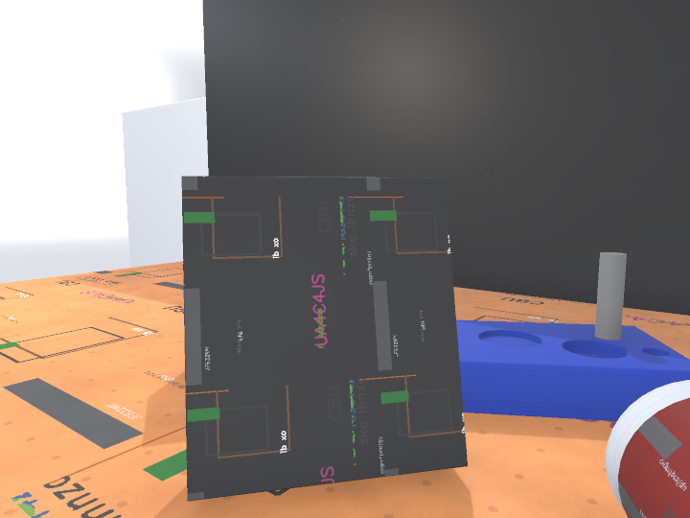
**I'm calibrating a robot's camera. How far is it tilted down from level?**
7°.

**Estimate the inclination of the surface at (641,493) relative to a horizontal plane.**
83°.

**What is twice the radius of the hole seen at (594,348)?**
4.2 cm.

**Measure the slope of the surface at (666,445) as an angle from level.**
51°.

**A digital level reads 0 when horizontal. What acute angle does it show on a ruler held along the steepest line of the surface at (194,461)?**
76°.

